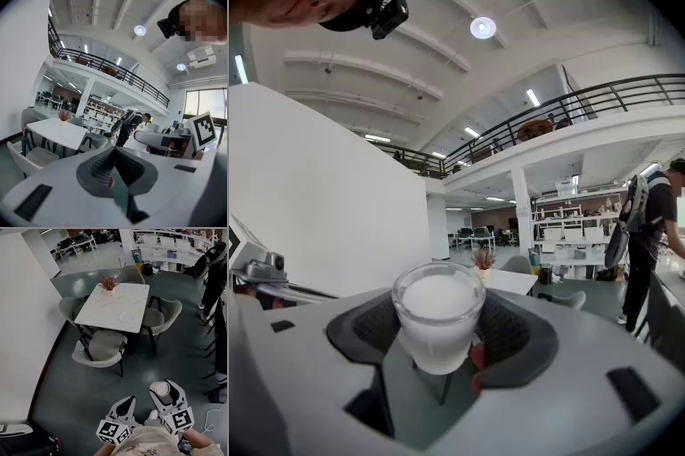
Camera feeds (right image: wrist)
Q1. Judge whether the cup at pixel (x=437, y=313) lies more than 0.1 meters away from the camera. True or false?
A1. False

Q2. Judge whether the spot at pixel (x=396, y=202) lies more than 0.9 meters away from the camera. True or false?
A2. True

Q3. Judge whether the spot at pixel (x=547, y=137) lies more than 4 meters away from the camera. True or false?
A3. False

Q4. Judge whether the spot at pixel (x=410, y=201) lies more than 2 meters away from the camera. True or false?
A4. False

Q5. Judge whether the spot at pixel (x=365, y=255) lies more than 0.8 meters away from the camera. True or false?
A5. True

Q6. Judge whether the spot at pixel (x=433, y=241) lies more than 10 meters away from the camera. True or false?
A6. False

